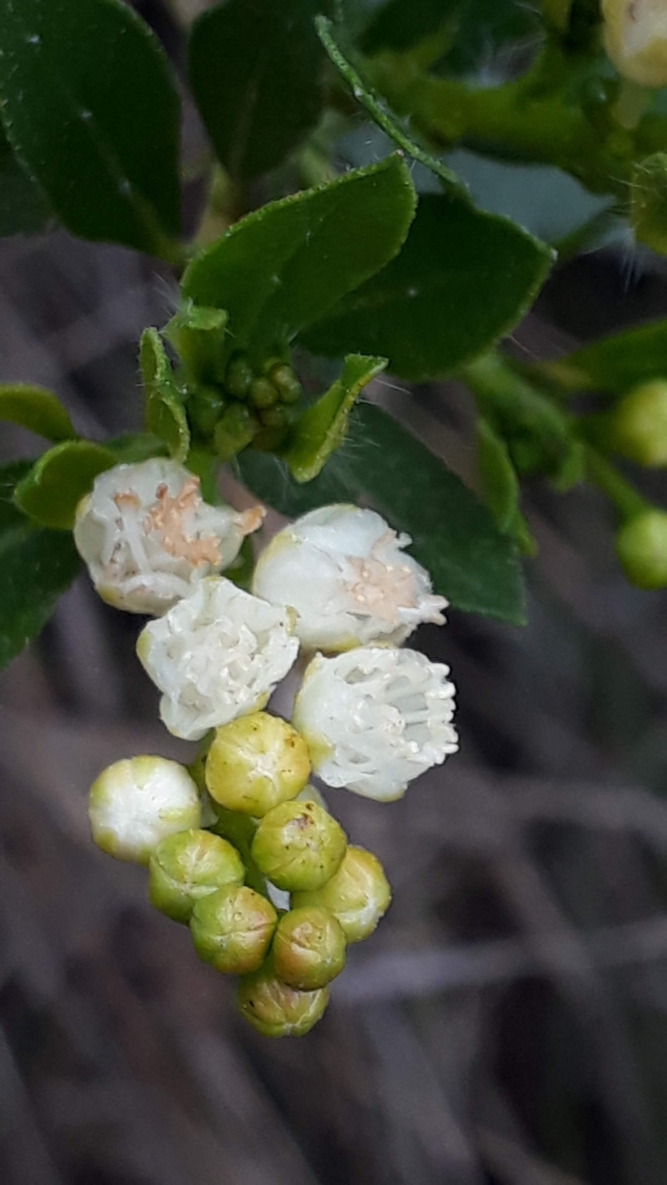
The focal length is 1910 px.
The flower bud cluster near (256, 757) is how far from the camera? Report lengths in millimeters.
About 60 mm.
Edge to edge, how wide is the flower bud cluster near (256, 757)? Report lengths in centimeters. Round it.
1 cm
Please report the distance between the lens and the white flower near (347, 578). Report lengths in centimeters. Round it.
Approximately 6 cm.
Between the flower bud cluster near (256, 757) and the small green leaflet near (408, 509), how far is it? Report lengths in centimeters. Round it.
About 2 cm.
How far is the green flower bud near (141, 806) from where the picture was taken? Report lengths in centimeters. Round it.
It's roughly 6 cm from the lens.
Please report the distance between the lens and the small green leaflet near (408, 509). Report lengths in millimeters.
About 77 mm.
